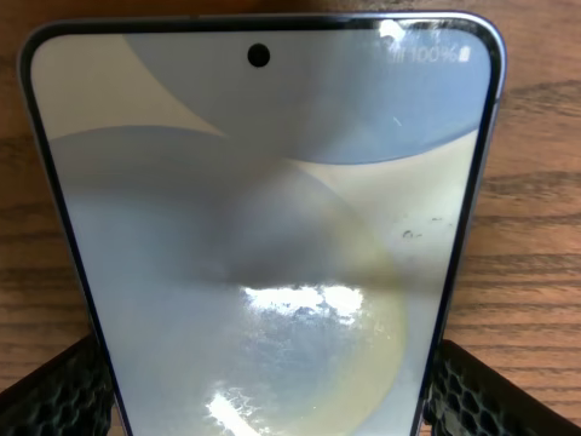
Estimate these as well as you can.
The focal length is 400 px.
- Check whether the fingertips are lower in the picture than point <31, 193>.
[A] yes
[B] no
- [A]
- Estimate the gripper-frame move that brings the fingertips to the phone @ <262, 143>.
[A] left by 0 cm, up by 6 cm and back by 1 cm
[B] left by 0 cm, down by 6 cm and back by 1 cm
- [A]
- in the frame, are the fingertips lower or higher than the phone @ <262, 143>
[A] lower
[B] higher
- [A]
